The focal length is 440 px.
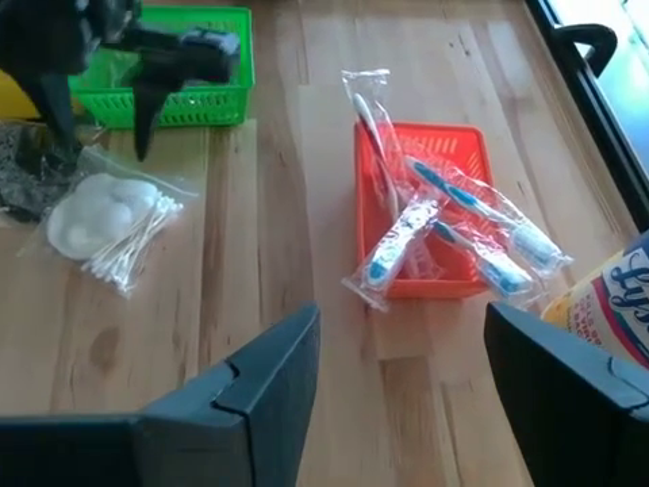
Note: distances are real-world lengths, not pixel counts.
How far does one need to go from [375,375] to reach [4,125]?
37.2 centimetres

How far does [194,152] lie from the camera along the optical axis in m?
0.416

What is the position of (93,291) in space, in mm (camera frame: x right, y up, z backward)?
(-173, -36, -348)

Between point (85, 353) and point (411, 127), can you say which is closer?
point (85, 353)

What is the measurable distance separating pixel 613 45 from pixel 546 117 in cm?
14.4

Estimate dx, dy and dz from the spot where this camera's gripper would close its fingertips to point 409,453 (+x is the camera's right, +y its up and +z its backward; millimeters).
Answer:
(37, -128, -190)

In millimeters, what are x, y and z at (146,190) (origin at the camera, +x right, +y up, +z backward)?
(-142, 43, -367)

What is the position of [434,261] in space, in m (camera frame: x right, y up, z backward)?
(0.091, -0.015, -0.350)

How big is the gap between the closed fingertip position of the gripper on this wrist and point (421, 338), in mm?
243

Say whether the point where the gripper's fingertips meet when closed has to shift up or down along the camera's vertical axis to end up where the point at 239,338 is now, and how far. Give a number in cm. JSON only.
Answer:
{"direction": "down", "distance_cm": 5.3}

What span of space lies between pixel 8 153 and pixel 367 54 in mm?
358

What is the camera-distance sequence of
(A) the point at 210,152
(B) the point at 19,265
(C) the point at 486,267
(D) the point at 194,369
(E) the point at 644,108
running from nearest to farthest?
(C) the point at 486,267 → (D) the point at 194,369 → (B) the point at 19,265 → (A) the point at 210,152 → (E) the point at 644,108

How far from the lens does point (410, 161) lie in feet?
1.214

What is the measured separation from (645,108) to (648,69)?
0.952 ft

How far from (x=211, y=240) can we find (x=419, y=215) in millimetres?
173

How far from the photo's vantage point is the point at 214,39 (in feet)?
0.910

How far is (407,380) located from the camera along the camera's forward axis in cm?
32.2

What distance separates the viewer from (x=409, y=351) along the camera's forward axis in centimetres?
33.3

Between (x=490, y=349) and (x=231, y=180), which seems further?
(x=231, y=180)

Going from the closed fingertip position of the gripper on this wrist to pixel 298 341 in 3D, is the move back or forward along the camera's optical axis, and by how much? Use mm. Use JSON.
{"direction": "back", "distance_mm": 26}

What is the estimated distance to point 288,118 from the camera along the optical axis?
443mm

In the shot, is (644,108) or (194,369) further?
(644,108)

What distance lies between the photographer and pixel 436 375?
32.4cm

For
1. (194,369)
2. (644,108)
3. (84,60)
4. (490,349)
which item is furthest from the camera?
(644,108)

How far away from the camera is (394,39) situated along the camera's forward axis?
20.18 inches

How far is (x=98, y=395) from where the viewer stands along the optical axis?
31.1cm

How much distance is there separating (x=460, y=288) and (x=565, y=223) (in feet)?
0.537
